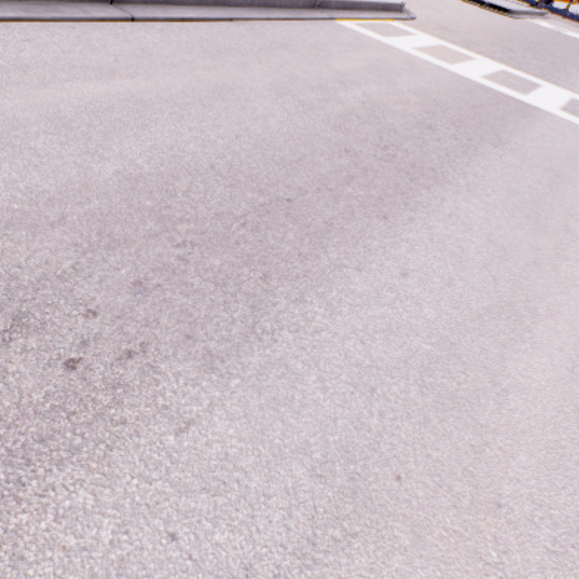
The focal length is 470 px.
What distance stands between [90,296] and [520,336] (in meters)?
2.38

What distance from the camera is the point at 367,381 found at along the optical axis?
7.26ft

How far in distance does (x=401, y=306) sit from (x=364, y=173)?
1.66 m

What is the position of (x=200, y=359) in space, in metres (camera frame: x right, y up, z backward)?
(-0.39, -0.30, -1.99)

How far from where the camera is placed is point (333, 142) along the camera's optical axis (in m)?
4.35

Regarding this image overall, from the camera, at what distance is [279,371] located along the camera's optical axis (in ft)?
6.85

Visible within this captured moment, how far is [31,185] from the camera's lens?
2520 millimetres

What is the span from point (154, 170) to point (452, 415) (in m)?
2.27

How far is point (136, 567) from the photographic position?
4.42 feet

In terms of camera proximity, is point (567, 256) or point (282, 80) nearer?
point (567, 256)

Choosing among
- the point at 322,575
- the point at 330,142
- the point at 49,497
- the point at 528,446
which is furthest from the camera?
the point at 330,142

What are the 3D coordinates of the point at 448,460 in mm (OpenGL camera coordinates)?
(636, -697, -2027)

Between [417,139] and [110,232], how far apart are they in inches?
147

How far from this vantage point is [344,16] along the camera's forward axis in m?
9.56

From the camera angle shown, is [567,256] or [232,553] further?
[567,256]

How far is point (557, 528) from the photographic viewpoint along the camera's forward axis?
6.41 feet

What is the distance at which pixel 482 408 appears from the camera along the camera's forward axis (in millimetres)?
2325

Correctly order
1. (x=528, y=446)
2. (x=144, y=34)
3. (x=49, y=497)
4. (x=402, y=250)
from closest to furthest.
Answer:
(x=49, y=497), (x=528, y=446), (x=402, y=250), (x=144, y=34)

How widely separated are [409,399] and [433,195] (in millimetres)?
2358

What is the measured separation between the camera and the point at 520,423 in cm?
233

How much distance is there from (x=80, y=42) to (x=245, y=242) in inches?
131

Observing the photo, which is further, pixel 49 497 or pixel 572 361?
pixel 572 361

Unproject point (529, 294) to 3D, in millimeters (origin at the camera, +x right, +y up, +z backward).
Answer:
(1550, -31, -3288)
